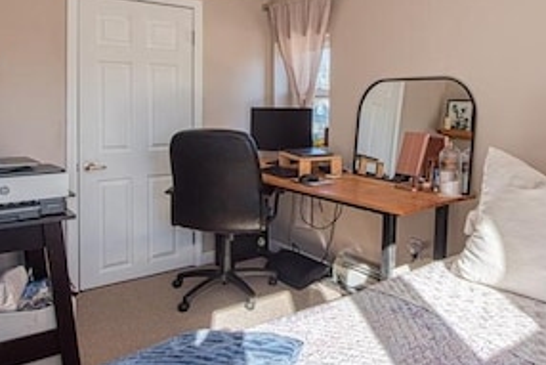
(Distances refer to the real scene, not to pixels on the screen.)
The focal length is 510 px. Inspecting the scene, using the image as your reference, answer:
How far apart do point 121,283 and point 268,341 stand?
8.37 feet

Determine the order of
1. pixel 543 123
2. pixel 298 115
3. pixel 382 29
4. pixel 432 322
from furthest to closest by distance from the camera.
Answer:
pixel 298 115 > pixel 382 29 > pixel 543 123 > pixel 432 322

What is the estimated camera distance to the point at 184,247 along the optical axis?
4040mm

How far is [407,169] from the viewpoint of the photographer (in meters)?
2.98

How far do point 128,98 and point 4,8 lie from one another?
88cm

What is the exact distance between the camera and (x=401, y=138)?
10.0ft

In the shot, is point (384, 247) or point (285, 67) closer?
point (384, 247)

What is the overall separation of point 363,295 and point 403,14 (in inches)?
73.0

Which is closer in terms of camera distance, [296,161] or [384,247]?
[384,247]

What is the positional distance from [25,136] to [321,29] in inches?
76.6

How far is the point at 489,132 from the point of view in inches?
101

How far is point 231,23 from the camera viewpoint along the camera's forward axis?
154 inches

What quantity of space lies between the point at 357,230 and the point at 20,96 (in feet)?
7.27

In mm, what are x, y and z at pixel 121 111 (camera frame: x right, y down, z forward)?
(-989, -501, 3622)

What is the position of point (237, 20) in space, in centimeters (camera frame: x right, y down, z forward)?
(-26, -127, 393)

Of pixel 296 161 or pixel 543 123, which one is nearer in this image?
pixel 543 123

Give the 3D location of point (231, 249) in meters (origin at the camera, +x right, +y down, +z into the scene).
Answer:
(-0.24, 0.41, 3.52)

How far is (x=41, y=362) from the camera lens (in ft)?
8.84

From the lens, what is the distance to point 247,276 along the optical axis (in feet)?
12.2

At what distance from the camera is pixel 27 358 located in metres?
2.58

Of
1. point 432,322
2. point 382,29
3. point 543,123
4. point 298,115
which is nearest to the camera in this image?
point 432,322

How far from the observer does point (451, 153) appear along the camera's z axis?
2699 mm

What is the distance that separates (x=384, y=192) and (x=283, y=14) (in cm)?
169
